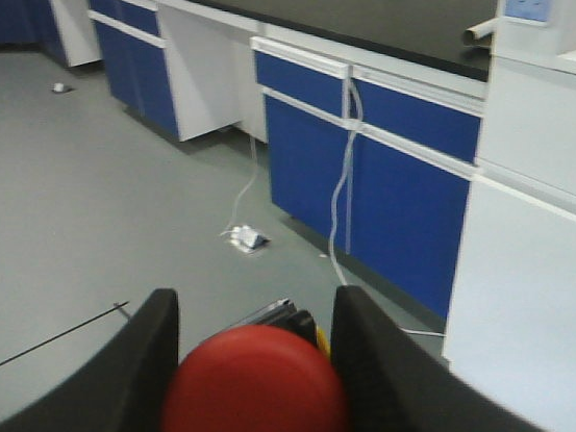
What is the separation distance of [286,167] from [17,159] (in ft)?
4.800

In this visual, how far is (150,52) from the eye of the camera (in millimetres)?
2181

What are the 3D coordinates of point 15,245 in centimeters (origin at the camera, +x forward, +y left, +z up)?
(183.5, 98.7, -10.6)

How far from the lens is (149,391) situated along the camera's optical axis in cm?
8.9

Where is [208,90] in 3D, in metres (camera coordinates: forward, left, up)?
(2.293, 0.356, 0.571)

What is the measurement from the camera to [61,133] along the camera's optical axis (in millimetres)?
2608

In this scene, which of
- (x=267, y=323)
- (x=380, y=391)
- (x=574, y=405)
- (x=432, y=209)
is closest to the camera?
(x=380, y=391)

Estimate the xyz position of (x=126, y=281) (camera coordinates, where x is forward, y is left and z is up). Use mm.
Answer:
(1658, 522, -213)

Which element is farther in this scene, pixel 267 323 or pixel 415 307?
pixel 415 307

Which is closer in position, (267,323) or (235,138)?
(267,323)

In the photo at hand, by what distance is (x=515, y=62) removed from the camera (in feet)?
2.679

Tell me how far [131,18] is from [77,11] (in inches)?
48.85

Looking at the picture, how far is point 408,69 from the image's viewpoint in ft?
3.702

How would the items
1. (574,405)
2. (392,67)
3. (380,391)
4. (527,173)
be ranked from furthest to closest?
(392,67), (574,405), (527,173), (380,391)

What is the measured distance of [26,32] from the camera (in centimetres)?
373.9

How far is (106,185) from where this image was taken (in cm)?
215.5

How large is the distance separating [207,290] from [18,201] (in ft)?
3.360

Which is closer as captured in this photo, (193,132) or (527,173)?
(527,173)

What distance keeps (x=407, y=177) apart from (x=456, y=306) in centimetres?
32.5

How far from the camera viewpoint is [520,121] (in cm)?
85.2

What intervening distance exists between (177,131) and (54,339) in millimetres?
1135

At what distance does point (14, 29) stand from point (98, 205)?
2531 mm

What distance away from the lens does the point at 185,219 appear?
1.936m
